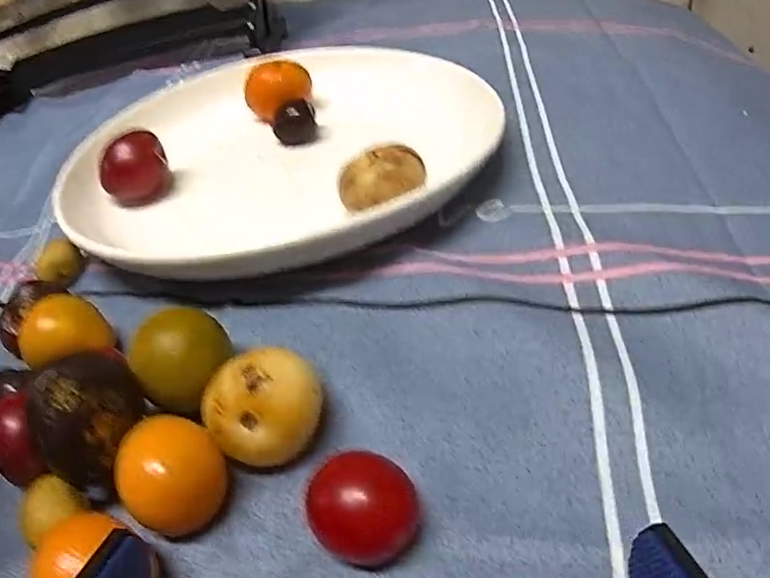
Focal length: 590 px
**Relative to the white plate seen at x=249, y=205, how far left/right, up/down and forward/back is the red tomato seen at x=361, y=499, using the camera's directions? Use millimeters.**
right: 67, then down: 119, then back: 141

**If the red tomato seen at x=361, y=499 had to go to where the orange seen at x=169, y=469 is, what would the move be in the camera's left/right, up/down and forward/back directions? Use millimeters.**
left: 57, then up: 5, then forward: 9

**Quick one: the red tomato seen at x=361, y=499 wider than 18 mm? True or false?**
true

